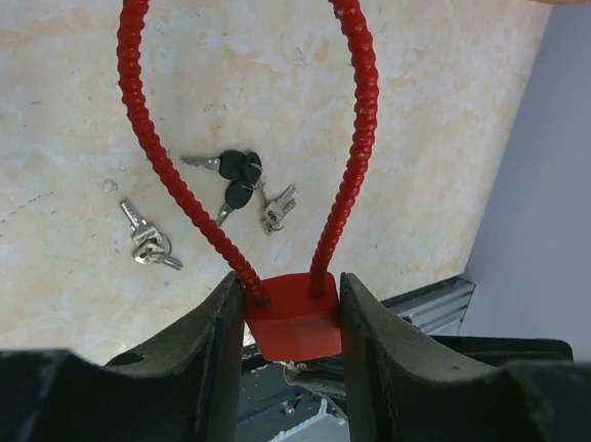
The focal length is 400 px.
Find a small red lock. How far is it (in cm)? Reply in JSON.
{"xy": [294, 327], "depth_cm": 14.0}
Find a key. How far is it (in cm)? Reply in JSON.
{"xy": [238, 194], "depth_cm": 31.6}
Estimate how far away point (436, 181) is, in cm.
52.1
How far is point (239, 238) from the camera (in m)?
0.339
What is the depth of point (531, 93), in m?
0.600
